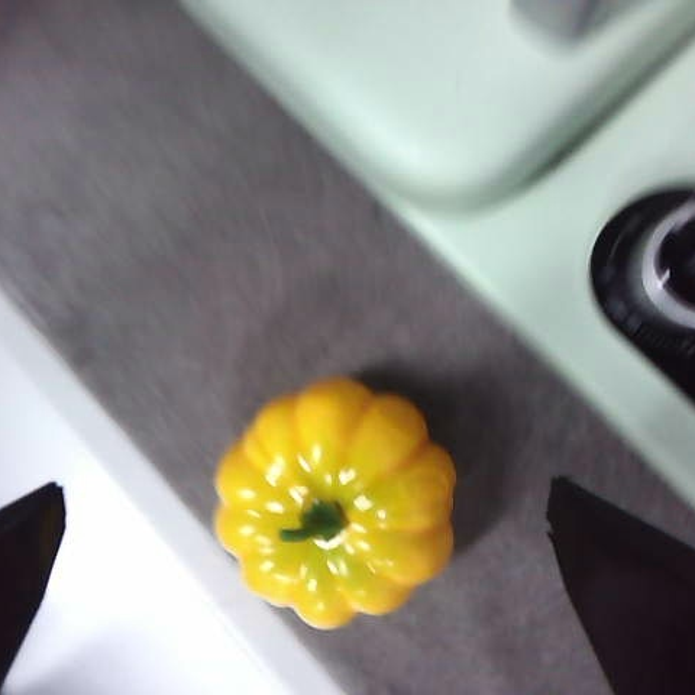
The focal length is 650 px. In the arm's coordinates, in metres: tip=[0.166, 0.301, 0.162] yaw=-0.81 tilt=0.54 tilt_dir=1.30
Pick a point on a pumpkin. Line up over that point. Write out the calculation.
Pumpkin: pixel (336, 500)
Where the gripper would land: (390, 460)
Error right in the picture ≈ -0.017 m
Error up in the picture ≈ -0.013 m
Picture right, in the arm's axes = (cos(yaw), sin(yaw)) = (cos(-0.81), sin(-0.81)) = (0.689, -0.724)
Picture up, in the arm's axes = (-sin(yaw), cos(yaw)) = (0.724, 0.689)
Move = error right · picture right + error up · picture up = -0.017 · (0.689, -0.724) + (-0.013) · (0.724, 0.689) = (-0.021, 0.003) m
New position = tip + move = (0.166, 0.301) + (-0.021, 0.003) = (0.145, 0.304) m
Distance to move = √((-0.021)² + 0.003²) = 0.021 m
Lined up before moving (within 0.02 m)? 0.021 ≥ 0.02, so no
